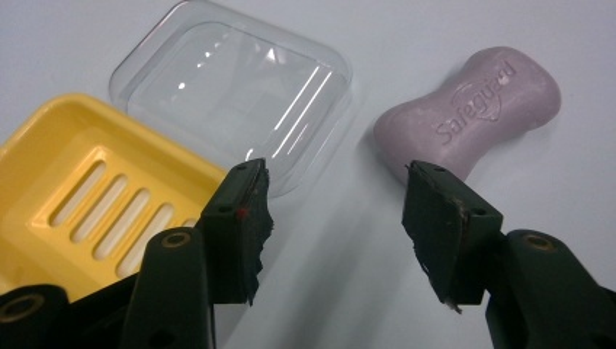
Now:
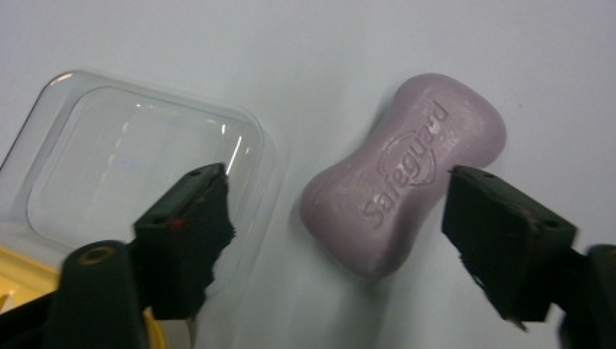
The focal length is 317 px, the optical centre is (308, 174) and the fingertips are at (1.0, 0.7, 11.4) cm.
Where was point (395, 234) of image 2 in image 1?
[460, 153]
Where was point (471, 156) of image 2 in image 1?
[531, 108]
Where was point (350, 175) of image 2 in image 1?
[427, 103]
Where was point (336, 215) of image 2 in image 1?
[411, 130]
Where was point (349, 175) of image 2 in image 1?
[426, 103]
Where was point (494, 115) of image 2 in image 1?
[554, 81]
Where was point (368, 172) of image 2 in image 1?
[443, 103]
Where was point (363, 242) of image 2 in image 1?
[432, 153]
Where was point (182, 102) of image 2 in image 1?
[282, 39]
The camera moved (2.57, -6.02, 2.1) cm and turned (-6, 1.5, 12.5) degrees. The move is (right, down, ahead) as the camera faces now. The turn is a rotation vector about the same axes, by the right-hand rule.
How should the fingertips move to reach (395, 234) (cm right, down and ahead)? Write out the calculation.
In image 1: (460, 153)
Lens distortion: small
Corrected for the turn = (460, 153) rotated by (6, -1.5, -12.5) degrees = (441, 88)
Shift in y = 88 - 234 = -146 px
Pixels from centre = 88 - 174 = -86 px
Depth = (focal length · move down - pixels from centre · move ahead) / shift = (317 · (-6.02) - (-86) · 2.1) / (-146) = (-1908.34 - (-180.6)) / (-146) = -1727.74 / (-146) = 11.8 cm
Right of the camera = (x - centre x) · depth / focal length = (395 - 308) · 11.8 / 317 = 3.2 cm
Down from the camera = (y - centre y) · depth / focal length = (234 - 174) · 11.8 / 317 = 2.2 cm
Offset = (right, down, depth) - fingertips = (3.2, 2.2, 11.8) - (1.0, 0.7, 11.4) = (2.2, 1.5, 0.4) cm
Would closing now pinch that exact spot? maybe
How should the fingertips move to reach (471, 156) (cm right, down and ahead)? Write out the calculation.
In image 1: (531, 108)
Lens distortion: small
Corrected for the turn = (531, 108) rotated by (6, -1.5, -12.5) degrees = (503, 27)
Shift in y = 27 - 156 = -129 px
Pixels from centre = 27 - 174 = -147 px
Depth = (focal length · move down - pixels from centre · move ahead) / shift = (317 · (-6.02) - (-147) · 2.1) / (-129) = (-1908.34 - (-308.7)) / (-129) = -1599.64 / (-129) = 12.4 cm
Right of the camera = (x - centre x) · depth / focal length = (471 - 308) · 12.4 / 317 = 6.4 cm
Down from the camera = (y - centre y) · depth / focal length = (156 - 174) · 12.4 / 317 = -0.7 cm
Offset = (right, down, depth) - fingertips = (6.4, -0.7, 12.4) - (1.0, 0.7, 11.4) = (5.4, -1.4, 1.0) cm
Would closing now pinch that exact spot? no
